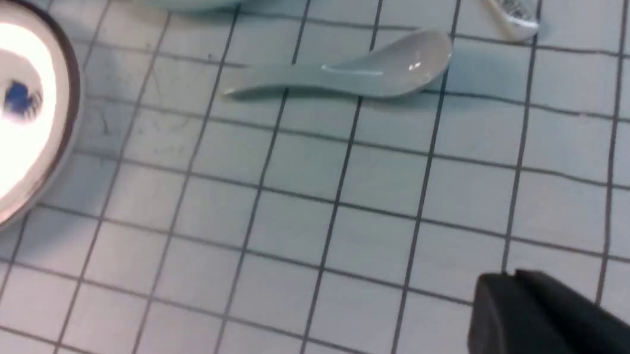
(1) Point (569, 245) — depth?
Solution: 29.1 cm
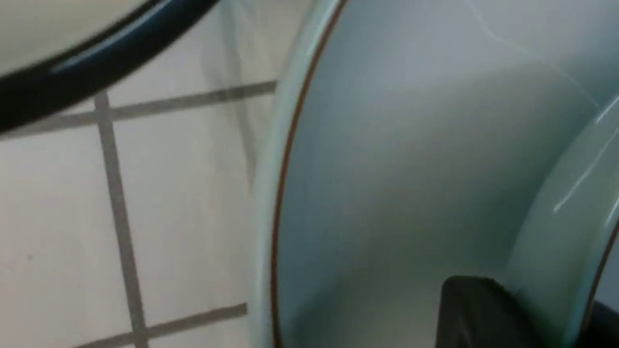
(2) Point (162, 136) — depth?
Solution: 12.5 cm
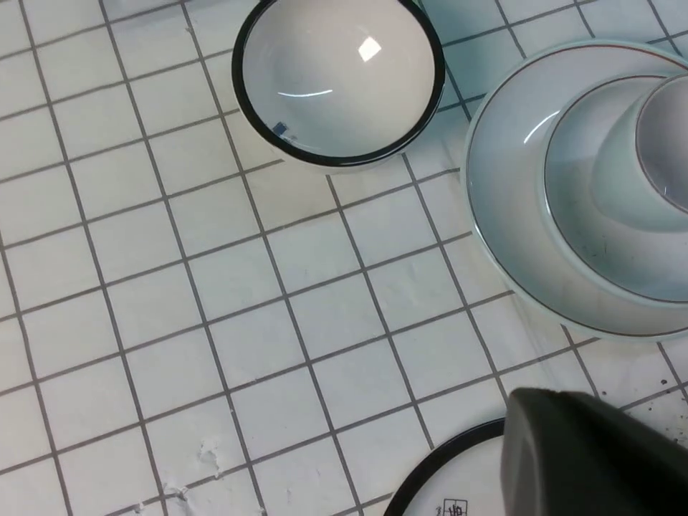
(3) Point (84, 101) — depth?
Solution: 38.5 cm
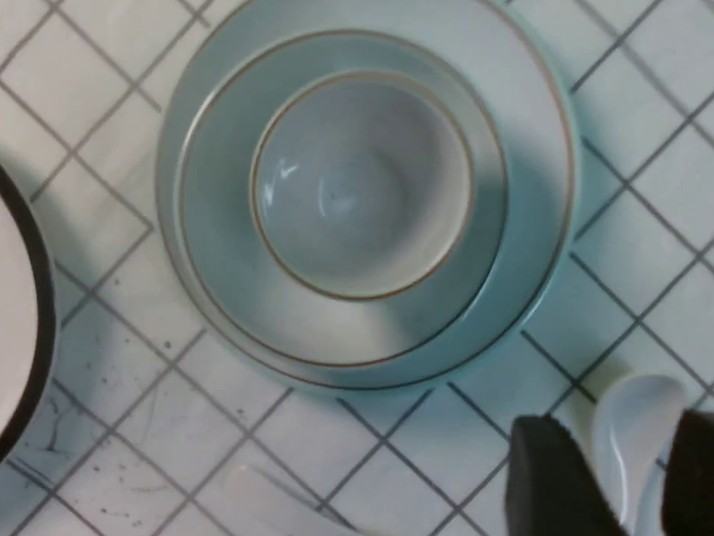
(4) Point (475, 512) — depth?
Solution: 31.9 cm
